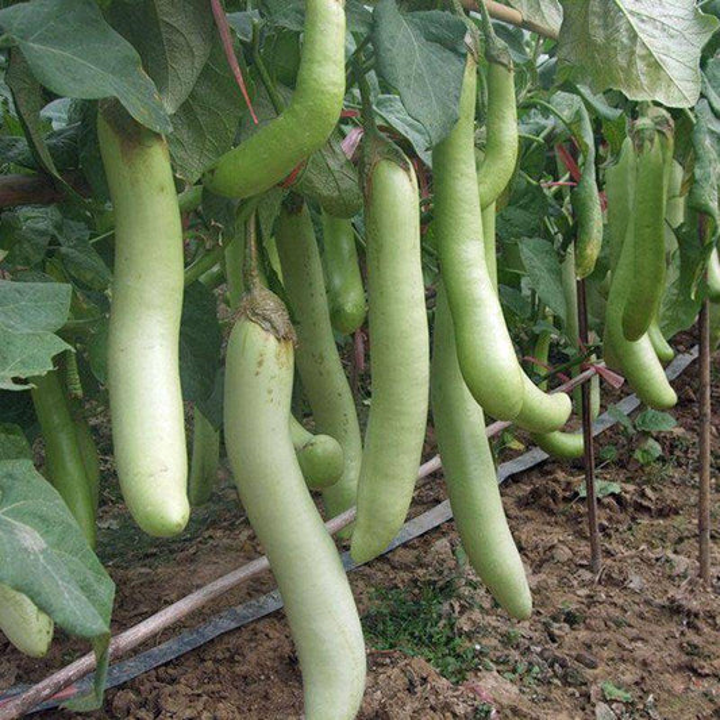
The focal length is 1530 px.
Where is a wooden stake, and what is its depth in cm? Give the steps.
Pixel: (588, 445)
Endpoints: (580, 280), (596, 574)
Apparent size = √((596 - 580)² + (574 - 280)²) = 294 px
Physical size ≈ 36.0 cm
Depth = focal length × physical size / apparent size = 1530 × 36.0 / 294 = 187.3 cm
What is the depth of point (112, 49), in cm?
84.4
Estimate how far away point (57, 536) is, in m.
0.849
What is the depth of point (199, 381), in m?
1.122
